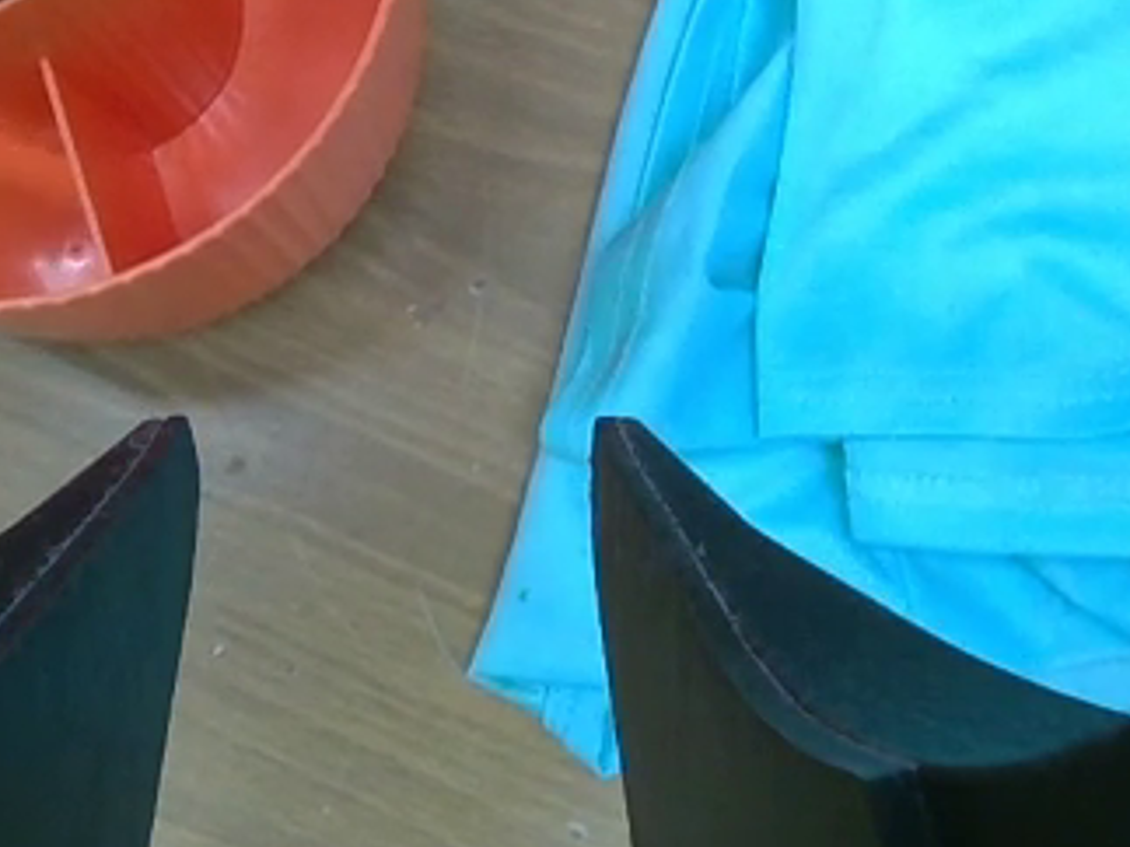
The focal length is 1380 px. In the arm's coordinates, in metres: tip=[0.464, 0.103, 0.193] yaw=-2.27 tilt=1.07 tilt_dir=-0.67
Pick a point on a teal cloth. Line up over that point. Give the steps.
Teal cloth: at (1075, 229)
Going straight down, the gripper lands at: (458, 499)
Gap right in the image: about 0.140 m
Gap up in the image: about 0.059 m
Image right, in the arm's axes = (cos(yaw), sin(yaw)) = (cos(-2.27), sin(-2.27)) = (-0.644, -0.765)
Image up, in the arm's axes = (-sin(yaw), cos(yaw)) = (0.765, -0.644)
Move = gap right * image right + gap up * image up = 0.140 * (-0.644, -0.765) + 0.059 * (0.765, -0.644) = (-0.045, -0.145) m
Target = tip + move = (0.464, 0.103) + (-0.045, -0.145) = (0.419, -0.042) m
Distance to move = sqrt((-0.045)^2 + (-0.145)^2) = 0.152 m
Lined up already (within 0.02 m)? 0.152 >= 0.02, so no
